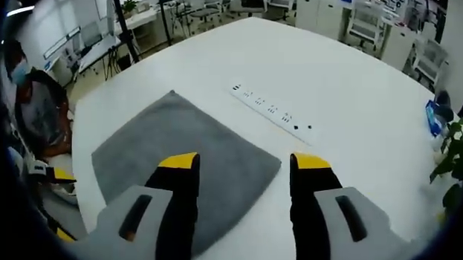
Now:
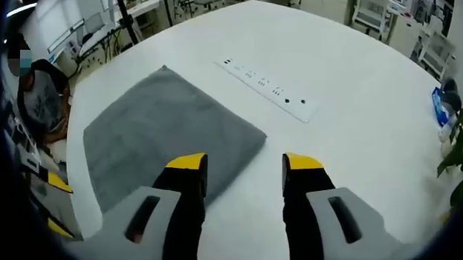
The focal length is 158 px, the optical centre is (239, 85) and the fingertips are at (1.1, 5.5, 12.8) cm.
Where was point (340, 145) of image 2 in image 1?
[342, 163]
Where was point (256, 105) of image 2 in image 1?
[268, 132]
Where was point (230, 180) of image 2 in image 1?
[246, 209]
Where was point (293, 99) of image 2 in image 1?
[301, 126]
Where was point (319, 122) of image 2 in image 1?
[324, 144]
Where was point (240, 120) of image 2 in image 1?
[254, 148]
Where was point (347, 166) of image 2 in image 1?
[349, 181]
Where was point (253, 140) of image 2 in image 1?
[268, 167]
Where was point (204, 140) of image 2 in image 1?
[219, 169]
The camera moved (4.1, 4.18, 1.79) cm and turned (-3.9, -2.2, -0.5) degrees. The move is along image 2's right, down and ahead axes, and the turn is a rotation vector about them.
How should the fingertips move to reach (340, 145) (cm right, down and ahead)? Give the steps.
Match in image 1: (342, 163)
Lens distortion: too large to triangulate
Estimated depth ≈ 22.7 cm
Right of the camera ≈ 18.0 cm
Down from the camera ≈ 10.7 cm
From the fingertips = (right, down, depth) − fingertips = (18.0, 10.7, 22.7) − (1.1, 5.5, 12.8) = (16.9, 5.2, 9.9) cm
Between the fingers? no
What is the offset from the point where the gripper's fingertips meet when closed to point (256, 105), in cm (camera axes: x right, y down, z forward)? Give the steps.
Match in image 1: (268, 132)
Lens distortion: too large to triangulate
Estimated depth ≈ 31.9 cm
Right of the camera ≈ 3.5 cm
Down from the camera ≈ 3.9 cm
From the fingertips = (right, down, depth) − fingertips = (3.5, 3.9, 31.9) − (1.1, 5.5, 12.8) = (2.4, -1.6, 19.1) cm
Between the fingers? no
